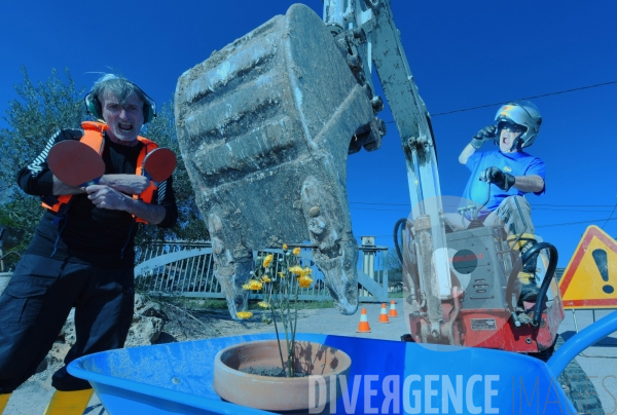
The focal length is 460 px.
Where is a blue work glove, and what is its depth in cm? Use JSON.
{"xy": [498, 178], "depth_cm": 216.8}
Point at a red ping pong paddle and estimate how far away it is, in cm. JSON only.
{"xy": [75, 163], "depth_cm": 137.8}
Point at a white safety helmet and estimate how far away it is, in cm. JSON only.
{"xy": [521, 119], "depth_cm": 250.3}
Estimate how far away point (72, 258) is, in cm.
155.7
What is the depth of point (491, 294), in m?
2.066
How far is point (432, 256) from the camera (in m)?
2.098
